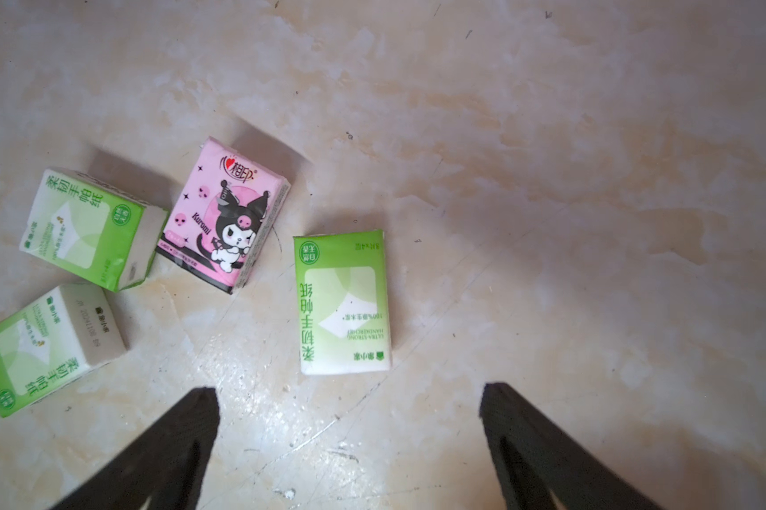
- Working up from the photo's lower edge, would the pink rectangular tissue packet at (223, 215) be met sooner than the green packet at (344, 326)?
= no
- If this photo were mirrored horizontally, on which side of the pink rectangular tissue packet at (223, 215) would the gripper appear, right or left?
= left
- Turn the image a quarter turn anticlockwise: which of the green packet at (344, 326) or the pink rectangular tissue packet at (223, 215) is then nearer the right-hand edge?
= the green packet
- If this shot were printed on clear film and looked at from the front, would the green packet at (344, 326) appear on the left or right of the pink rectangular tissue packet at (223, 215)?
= right
